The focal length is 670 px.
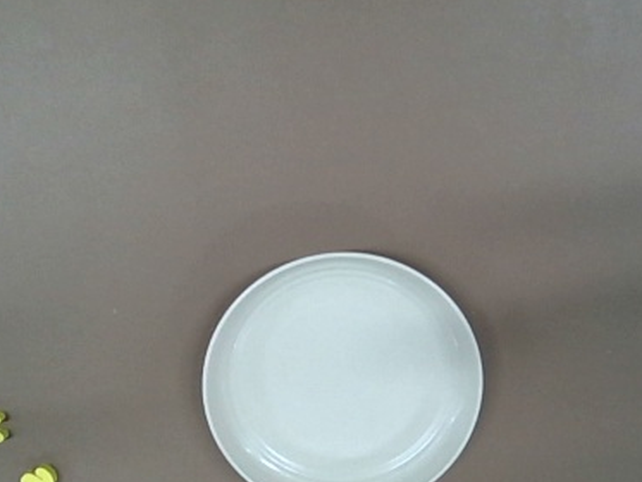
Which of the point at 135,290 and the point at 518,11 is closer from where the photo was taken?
the point at 518,11

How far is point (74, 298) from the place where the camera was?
477mm

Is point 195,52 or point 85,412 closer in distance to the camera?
point 195,52

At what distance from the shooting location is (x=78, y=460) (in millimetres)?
498

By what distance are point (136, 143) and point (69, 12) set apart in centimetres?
9.2

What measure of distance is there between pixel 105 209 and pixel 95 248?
29 millimetres

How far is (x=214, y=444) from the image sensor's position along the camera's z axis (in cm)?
49.6

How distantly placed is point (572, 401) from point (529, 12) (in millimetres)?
280

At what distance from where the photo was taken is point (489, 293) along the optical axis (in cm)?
47.6

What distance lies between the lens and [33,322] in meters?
0.48

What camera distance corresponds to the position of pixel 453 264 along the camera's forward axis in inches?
18.59

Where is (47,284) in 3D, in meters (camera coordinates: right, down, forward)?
(-0.194, 0.032, 0.475)

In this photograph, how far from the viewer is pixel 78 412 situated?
1.614 ft

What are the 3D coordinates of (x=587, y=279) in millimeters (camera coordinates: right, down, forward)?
(192, 28, 474)

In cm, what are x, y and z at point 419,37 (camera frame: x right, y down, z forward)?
(6.5, -13.4, 44.7)

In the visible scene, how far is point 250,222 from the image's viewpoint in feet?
1.53

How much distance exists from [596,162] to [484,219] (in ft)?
0.28

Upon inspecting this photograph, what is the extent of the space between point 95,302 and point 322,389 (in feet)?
0.57

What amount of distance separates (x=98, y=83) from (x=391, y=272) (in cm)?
23.4

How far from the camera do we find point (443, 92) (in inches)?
17.83

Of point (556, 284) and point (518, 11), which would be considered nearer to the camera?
point (518, 11)
